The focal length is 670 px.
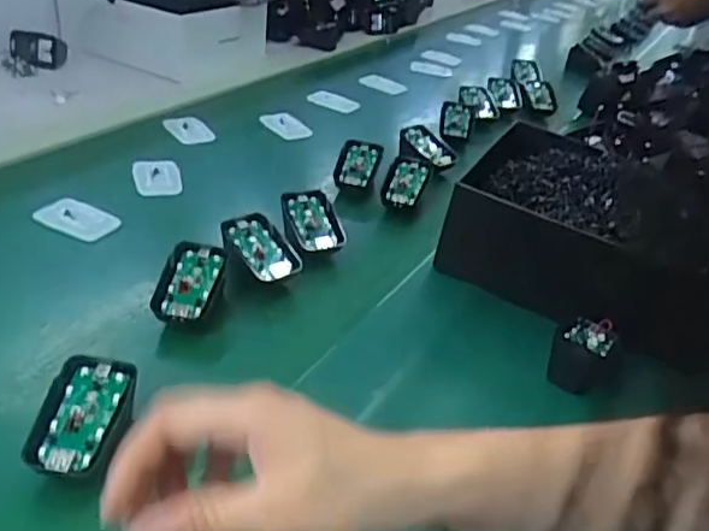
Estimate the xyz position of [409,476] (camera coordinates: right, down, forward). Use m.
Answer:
(0.023, 0.086, 0.272)

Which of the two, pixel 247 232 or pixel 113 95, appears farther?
pixel 113 95

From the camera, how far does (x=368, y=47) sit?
1169 mm

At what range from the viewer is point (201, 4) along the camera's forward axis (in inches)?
34.16

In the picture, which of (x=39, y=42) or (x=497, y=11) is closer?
(x=39, y=42)

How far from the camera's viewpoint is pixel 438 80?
110.0 centimetres

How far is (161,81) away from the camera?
0.891 m

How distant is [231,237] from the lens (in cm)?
54.5

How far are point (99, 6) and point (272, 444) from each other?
793 mm

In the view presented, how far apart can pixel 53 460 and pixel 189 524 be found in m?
0.145

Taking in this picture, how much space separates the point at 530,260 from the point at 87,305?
1.313 feet

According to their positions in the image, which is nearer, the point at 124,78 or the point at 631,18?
the point at 124,78

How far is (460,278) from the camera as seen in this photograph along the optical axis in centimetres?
58.8

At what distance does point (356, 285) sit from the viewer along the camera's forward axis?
22.45 inches

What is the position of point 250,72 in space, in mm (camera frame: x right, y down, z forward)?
(-148, -276, 955)

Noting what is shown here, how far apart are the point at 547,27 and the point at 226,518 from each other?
163.7cm

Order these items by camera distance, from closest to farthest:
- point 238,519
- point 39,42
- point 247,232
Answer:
1. point 238,519
2. point 247,232
3. point 39,42

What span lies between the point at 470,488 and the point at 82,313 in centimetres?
45.4

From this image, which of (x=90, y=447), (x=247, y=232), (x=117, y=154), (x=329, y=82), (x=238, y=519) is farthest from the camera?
(x=329, y=82)

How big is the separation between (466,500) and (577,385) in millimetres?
255

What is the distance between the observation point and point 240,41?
3.071 feet

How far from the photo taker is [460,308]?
1.865ft

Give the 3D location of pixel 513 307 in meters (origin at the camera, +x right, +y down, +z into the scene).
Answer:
(0.136, 0.036, 0.572)
